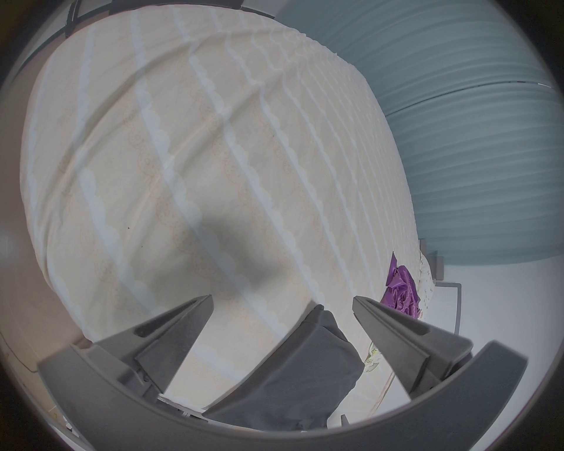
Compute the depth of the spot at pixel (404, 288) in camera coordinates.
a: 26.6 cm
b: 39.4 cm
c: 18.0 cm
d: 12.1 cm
b

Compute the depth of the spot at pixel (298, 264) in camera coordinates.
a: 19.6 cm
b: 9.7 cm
a

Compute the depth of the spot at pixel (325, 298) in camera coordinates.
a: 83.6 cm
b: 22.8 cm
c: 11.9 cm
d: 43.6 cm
b

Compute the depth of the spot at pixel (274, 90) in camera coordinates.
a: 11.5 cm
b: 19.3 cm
b

